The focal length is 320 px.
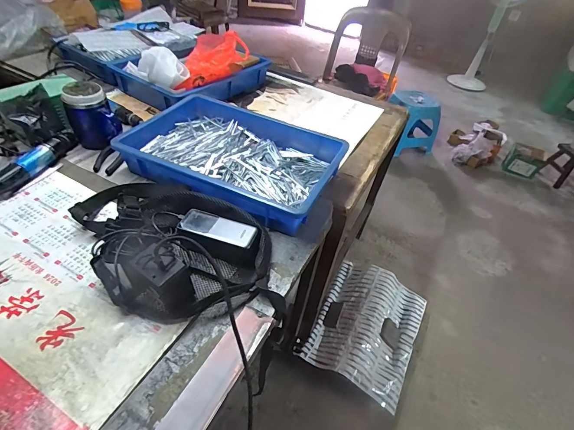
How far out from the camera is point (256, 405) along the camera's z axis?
94.1 centimetres

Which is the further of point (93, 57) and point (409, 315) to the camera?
point (409, 315)

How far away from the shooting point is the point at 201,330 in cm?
45.3

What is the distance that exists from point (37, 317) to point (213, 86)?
0.69m

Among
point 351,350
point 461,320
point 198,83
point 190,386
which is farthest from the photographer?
point 461,320

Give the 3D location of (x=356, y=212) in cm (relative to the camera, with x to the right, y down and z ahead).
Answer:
(27.3, -0.9, 125.3)

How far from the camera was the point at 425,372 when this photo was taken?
1055mm

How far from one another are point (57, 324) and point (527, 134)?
2617mm

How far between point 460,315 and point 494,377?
8.65 inches

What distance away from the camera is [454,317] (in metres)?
1.21

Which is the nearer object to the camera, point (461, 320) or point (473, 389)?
point (473, 389)

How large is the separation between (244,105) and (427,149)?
4.670ft

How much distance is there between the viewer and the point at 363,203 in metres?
1.28

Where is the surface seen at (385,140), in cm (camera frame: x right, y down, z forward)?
(27.9, -21.0, 90.3)

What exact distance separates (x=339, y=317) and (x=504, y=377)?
0.59m

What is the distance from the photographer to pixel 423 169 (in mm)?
1870

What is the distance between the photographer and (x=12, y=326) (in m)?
0.43

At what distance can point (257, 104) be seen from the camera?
98.3 cm

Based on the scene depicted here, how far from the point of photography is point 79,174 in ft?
2.12

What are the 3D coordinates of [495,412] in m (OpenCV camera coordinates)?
(0.648, 0.615, 0.994)

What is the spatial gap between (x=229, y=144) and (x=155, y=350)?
470mm

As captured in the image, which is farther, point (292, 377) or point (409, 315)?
point (409, 315)

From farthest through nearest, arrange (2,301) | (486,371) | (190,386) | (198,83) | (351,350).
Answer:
(486,371), (351,350), (198,83), (2,301), (190,386)
